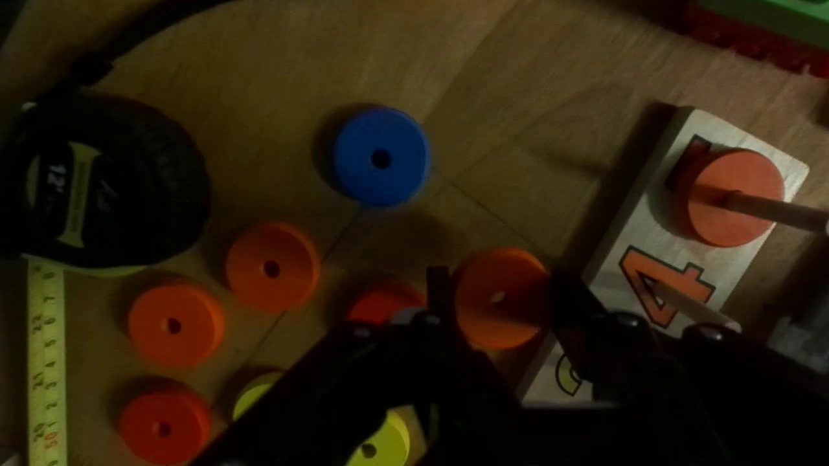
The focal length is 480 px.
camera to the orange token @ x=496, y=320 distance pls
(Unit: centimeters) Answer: Somewhere near 16.3 centimeters.
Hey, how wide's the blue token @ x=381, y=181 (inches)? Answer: Best guess: 1.5 inches.
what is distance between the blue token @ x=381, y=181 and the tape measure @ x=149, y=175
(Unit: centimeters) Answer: Approximately 8.0 centimeters.
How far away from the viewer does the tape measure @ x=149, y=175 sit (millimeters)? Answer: Around 159 millimeters.
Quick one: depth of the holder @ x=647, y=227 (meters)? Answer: The depth is 0.192 meters.
